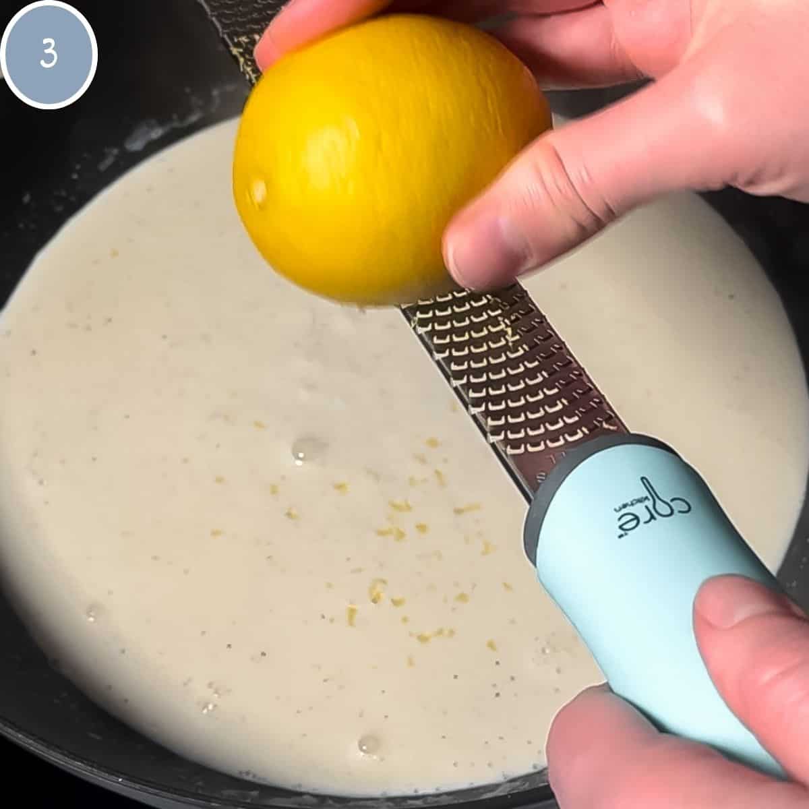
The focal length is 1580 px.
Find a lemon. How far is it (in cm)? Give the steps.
Pixel: (379, 153)
Edges: (264, 257), (500, 44)
Apparent span = √((500 - 264)² + (257 - 44)²) = 318 px
Real span ≈ 7.2 cm
Depth = focal length · real span / apparent span = 1580 · 7.2 / 318 = 35.8 cm
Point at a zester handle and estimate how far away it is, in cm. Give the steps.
Pixel: (644, 578)
Edges: (588, 445), (748, 765)
Apparent span = √((748 - 588)² + (765 - 445)²) = 358 px
Real span ≈ 7.3 cm
Depth = focal length · real span / apparent span = 1580 · 7.3 / 358 = 32.2 cm
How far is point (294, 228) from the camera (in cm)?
35.8
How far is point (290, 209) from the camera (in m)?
0.35
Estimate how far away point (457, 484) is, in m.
0.50
